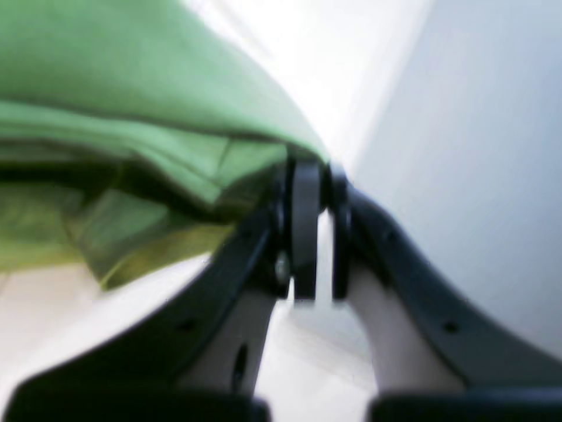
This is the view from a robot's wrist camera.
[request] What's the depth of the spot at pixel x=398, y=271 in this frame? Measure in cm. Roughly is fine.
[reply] 7 centimetres
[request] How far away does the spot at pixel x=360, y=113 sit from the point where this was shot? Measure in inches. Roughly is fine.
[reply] 22 inches
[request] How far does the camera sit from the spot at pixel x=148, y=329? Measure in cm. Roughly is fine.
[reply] 6 centimetres
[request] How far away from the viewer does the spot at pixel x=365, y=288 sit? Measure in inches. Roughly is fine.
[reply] 3 inches
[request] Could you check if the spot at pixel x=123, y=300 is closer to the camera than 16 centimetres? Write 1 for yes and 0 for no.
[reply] 0
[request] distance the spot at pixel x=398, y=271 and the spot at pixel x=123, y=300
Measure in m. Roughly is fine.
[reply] 0.35 metres
